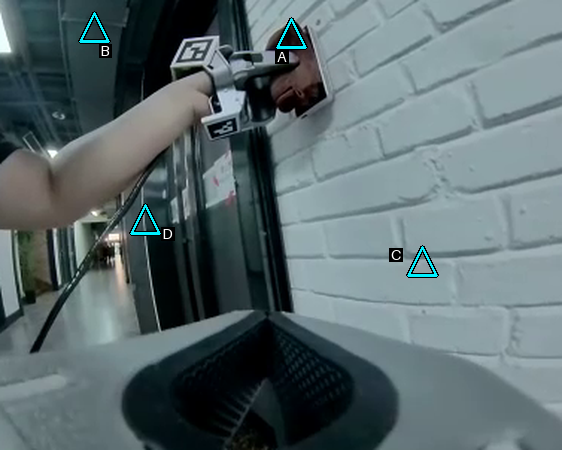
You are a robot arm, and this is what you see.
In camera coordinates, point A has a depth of 28.1 cm.
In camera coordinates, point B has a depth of 115.5 cm.
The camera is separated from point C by 25.6 cm.
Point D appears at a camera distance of 192.5 cm.
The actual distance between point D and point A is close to 211.3 cm.
